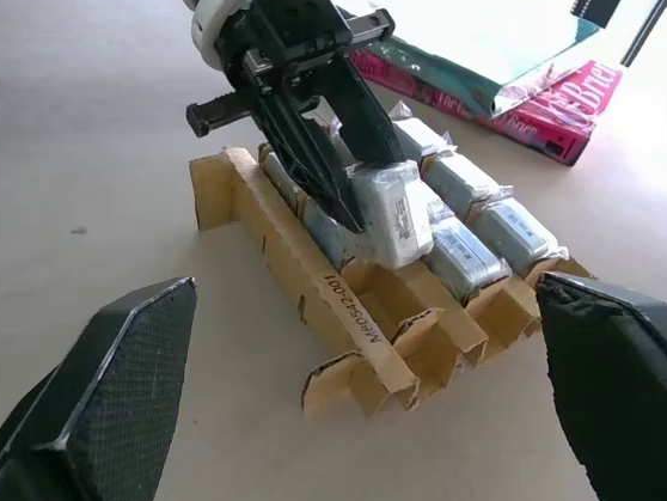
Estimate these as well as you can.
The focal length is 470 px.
Does the camera see the point at (433, 191) from a shorter distance than the point at (114, 494)?
=> No.
Give an estimate of the distance between the point at (470, 128) and the point at (320, 293). Answer in mm.
=> ~264 mm.
Is it more than 500 mm from the camera to the point at (441, 401)?
=> No.
Could you check if the point at (384, 194) is closer to the camera than 100 mm?
=> No.
Work out how far the point at (470, 128) is from the camera's viewpoint. Answer in mm.
=> ~431 mm.
distance from camera to the point at (320, 293) in mm?
=> ~244 mm.
what depth is the point at (461, 377) at
Answer in mm.
=> ~262 mm.
